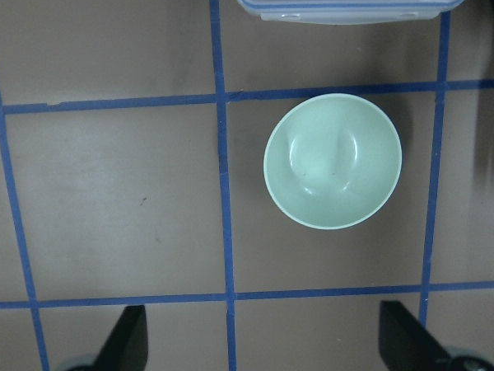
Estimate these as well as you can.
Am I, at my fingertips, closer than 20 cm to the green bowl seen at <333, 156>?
no
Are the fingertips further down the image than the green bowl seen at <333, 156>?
yes
